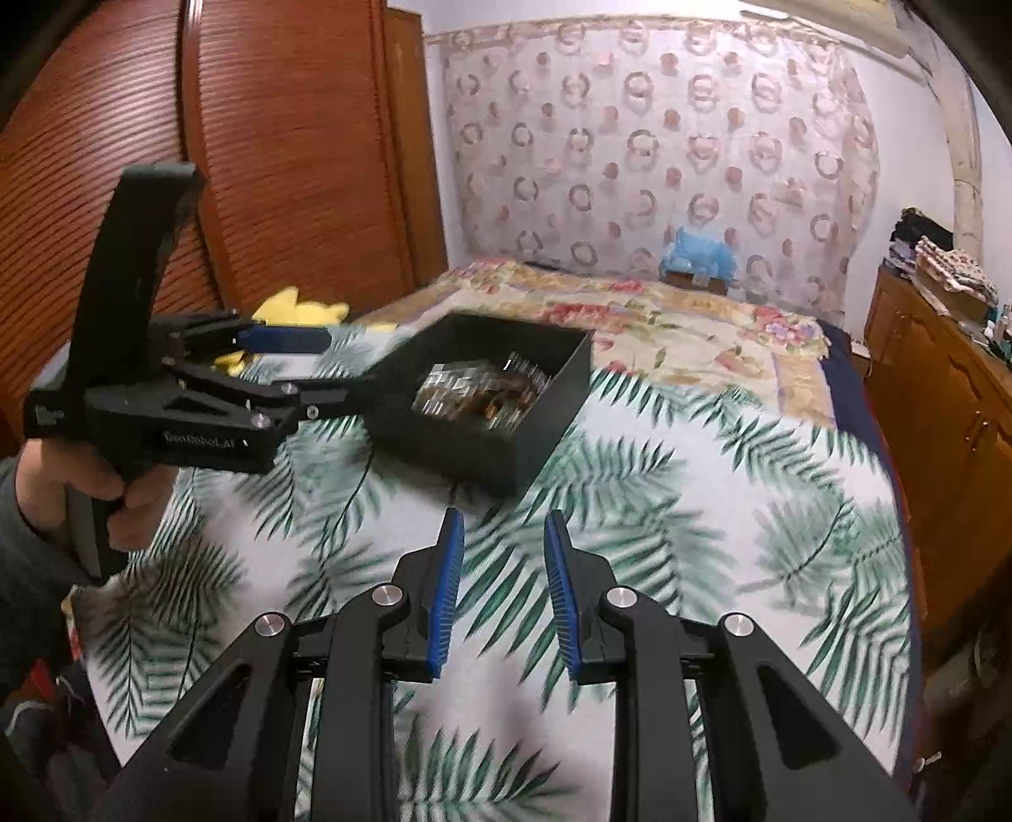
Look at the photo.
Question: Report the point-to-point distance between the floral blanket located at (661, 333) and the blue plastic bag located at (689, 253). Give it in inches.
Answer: 38.9 inches.

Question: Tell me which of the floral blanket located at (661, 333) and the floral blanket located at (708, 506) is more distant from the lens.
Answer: The floral blanket located at (661, 333).

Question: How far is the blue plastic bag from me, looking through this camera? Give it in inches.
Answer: 64.5 inches.

